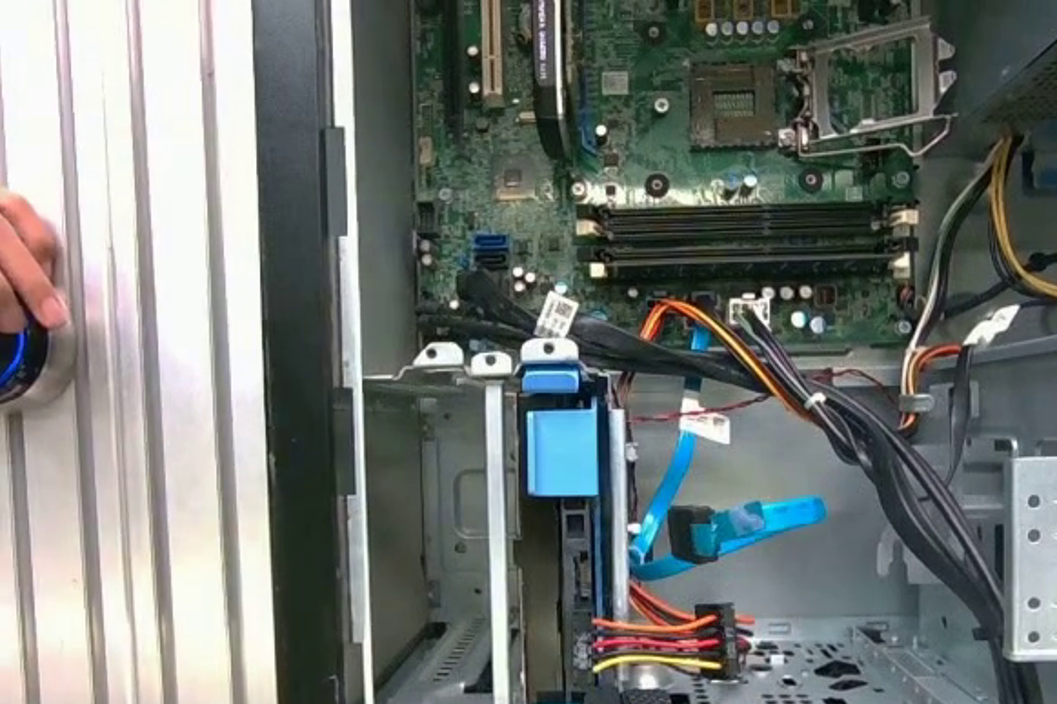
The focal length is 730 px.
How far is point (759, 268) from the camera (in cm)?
33.6
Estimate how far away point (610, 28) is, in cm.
35.4
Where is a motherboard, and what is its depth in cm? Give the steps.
Pixel: (619, 159)
Edges: (417, 174), (914, 174)
Size in pixels = 914 − 417 = 497 px
Real size ≈ 24.3 cm
Distance from the camera = focal length × real size / size in pixels = 730 × 24.3 / 497 = 35.7 cm
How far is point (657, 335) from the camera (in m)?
0.320
